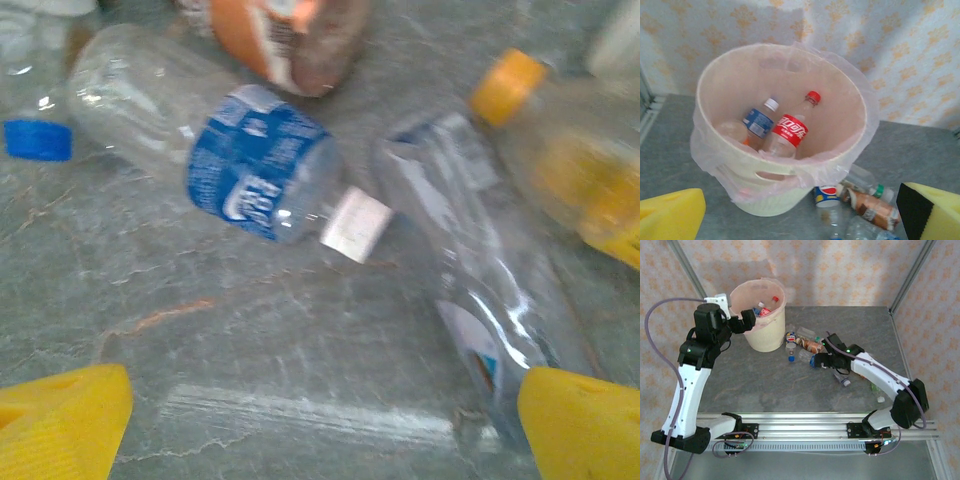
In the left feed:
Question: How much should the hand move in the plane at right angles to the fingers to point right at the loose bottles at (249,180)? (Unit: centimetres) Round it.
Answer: 3 centimeters to the left / 2 centimeters up

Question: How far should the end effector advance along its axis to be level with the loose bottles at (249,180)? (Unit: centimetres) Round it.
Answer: roughly 9 centimeters

